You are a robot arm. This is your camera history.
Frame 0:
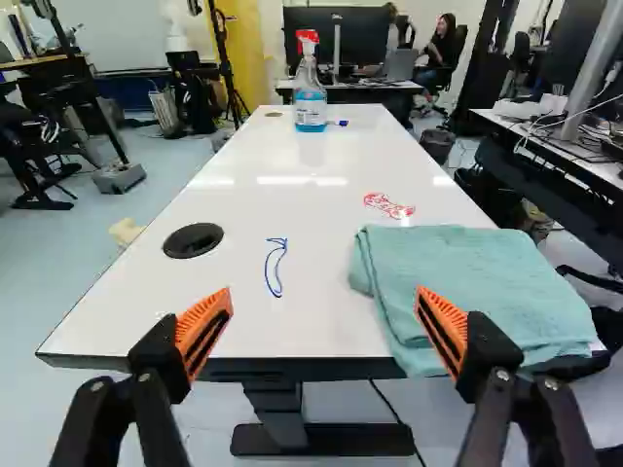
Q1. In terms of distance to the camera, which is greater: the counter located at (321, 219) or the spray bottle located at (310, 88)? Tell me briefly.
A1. The spray bottle is the more distant one.

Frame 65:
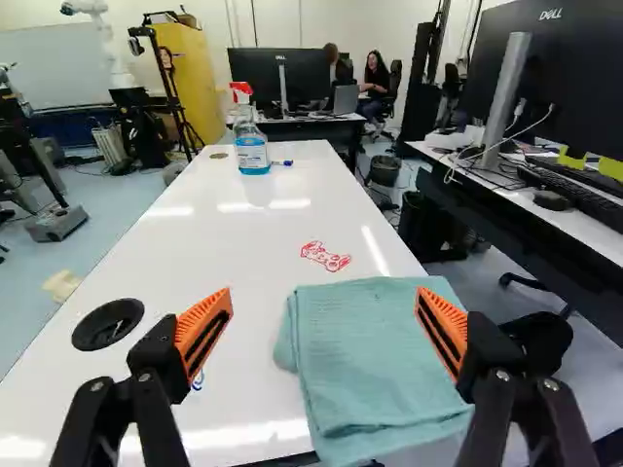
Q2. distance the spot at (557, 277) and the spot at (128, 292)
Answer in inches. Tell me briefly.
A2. Straight line: 36.6 inches.

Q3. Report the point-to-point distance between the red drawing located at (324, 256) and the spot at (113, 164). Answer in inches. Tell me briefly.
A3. Best guess: 154.6 inches.

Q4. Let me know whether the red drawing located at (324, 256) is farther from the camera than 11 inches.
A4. yes

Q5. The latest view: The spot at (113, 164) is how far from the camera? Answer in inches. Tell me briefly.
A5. It's about 119.1 inches away.

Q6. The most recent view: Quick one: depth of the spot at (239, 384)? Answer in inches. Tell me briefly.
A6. 10.3 inches.

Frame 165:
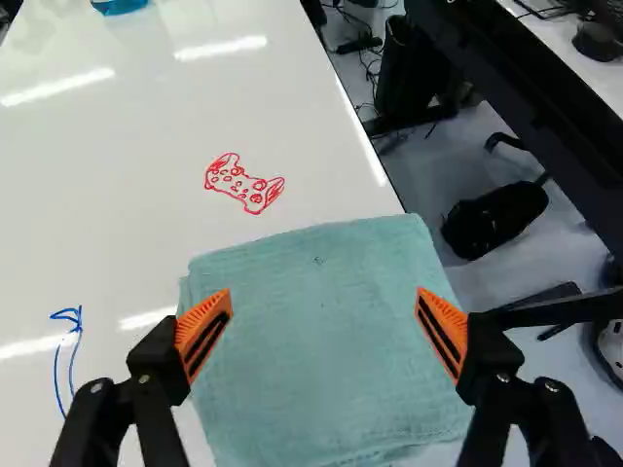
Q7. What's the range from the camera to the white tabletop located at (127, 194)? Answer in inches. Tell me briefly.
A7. Around 10.9 inches.

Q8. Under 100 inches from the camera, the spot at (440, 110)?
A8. yes

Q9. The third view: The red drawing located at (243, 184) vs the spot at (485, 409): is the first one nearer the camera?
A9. no

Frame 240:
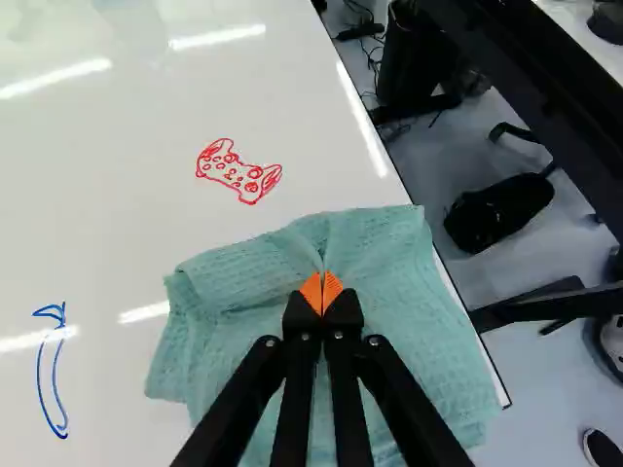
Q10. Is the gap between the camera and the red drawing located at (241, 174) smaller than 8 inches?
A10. no

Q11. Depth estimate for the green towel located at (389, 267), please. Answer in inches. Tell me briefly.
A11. 7.4 inches.

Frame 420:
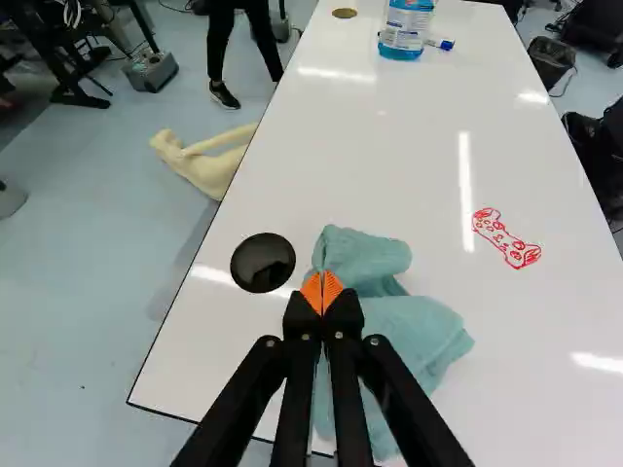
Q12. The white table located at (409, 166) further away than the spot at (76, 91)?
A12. no

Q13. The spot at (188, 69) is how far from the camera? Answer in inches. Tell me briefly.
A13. The spot at (188, 69) sits about 78.0 inches away.

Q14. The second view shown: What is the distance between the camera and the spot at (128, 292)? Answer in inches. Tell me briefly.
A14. The spot at (128, 292) sits about 14.7 inches away.

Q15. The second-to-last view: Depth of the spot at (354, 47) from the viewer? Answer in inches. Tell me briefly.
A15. 59.1 inches.

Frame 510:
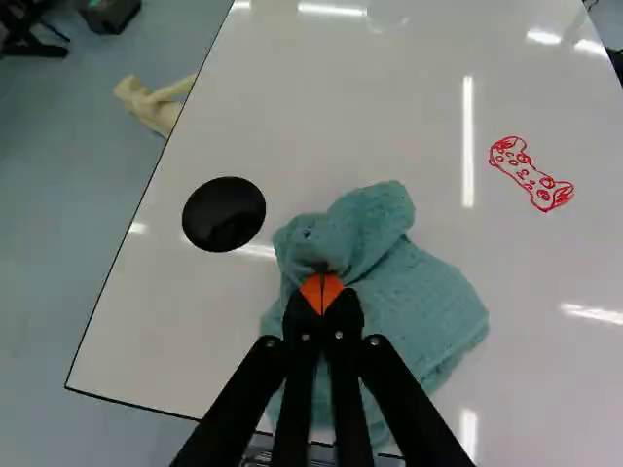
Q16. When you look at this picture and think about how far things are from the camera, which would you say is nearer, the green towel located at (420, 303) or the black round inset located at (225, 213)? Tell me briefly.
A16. I'd say the green towel.

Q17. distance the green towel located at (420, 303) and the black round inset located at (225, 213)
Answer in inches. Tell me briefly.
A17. approx 8.2 inches

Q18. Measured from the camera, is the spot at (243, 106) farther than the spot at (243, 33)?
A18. no

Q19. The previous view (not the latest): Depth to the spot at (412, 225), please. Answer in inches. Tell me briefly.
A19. Depth: 13.5 inches.

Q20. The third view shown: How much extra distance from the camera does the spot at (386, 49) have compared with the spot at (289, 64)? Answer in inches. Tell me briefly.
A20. Depth difference is 29.1 inches.

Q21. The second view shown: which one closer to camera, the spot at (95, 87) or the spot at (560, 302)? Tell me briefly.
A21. Going with the spot at (560, 302).

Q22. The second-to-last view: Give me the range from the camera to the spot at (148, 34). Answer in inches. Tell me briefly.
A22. The spot at (148, 34) sits about 65.8 inches away.

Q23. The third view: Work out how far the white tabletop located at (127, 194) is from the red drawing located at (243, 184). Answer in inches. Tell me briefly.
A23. About 5.6 inches.

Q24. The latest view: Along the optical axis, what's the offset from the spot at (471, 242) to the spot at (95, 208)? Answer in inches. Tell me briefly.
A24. by 33.3 inches

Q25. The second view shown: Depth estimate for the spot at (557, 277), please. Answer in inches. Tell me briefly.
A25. Depth: 22.4 inches.

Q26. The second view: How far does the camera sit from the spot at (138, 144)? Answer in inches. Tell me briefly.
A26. Looks like 118.1 inches.

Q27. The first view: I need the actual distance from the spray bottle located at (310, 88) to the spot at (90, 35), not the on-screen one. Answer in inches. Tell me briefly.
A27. Close to 185.2 inches.

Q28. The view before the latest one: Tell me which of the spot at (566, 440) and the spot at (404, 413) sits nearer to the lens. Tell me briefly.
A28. The closer one is the spot at (404, 413).

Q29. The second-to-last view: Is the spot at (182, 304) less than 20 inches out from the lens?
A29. yes

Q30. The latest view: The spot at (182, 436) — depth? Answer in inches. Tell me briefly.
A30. It's roughly 30.6 inches from the lens.

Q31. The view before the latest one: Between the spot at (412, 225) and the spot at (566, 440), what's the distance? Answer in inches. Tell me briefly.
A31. I'd say 11.2 inches.

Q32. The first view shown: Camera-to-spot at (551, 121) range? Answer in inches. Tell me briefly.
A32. Close to 28.8 inches.

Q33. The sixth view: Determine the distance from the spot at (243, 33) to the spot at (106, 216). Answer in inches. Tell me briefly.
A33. The distance is about 45.6 inches.

